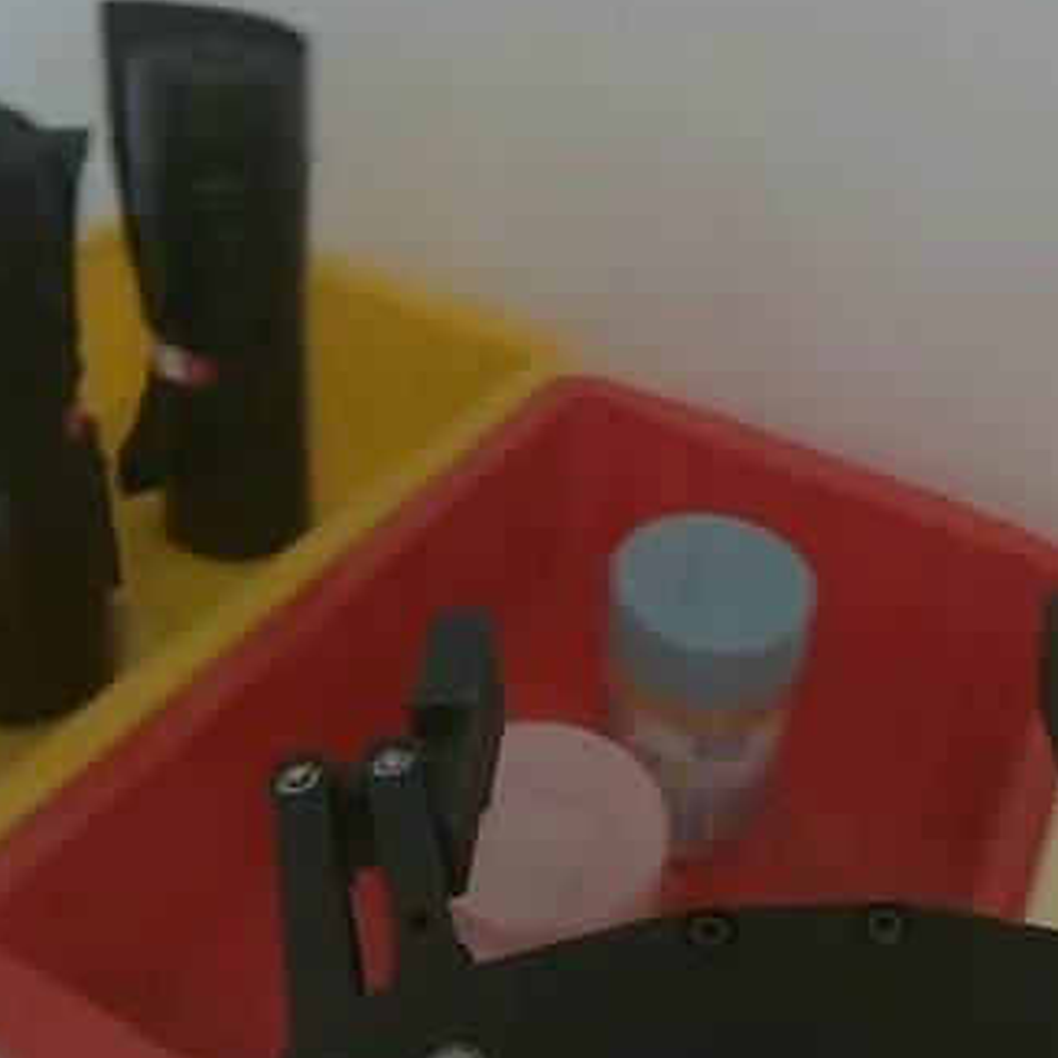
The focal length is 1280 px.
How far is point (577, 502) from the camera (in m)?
0.402
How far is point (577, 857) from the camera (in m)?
0.235
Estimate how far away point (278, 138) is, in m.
0.331
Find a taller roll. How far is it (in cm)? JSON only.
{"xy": [203, 79], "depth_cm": 31.5}
